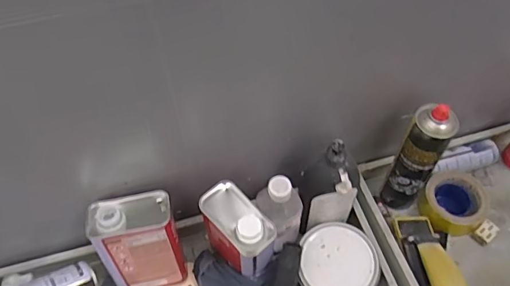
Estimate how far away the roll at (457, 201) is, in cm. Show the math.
Endpoints: (417, 203), (490, 203)
True span ≈ 13.1 cm
Span in pixels = 490 - 417 = 73 px
Focal length ≈ 450 px
Distance from the camera = focal length * true span / span in pixels = 450 * 13.1 / 73 = 80.8 cm
